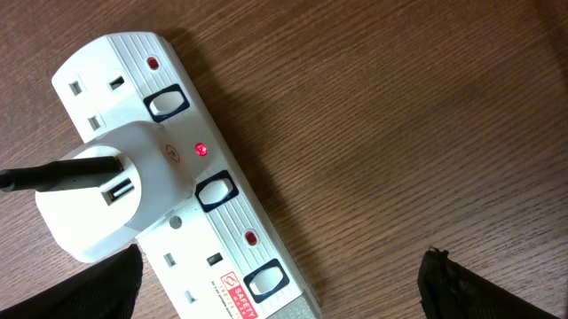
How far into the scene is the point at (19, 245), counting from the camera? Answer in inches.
roughly 7.7 inches

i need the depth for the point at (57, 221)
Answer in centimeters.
roughly 12.7 centimeters

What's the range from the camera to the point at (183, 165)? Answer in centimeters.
roughly 13.3 centimeters

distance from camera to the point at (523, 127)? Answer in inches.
roughly 5.9 inches

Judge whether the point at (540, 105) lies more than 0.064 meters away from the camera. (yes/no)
yes

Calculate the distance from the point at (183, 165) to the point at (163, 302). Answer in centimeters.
roughly 10.6 centimeters

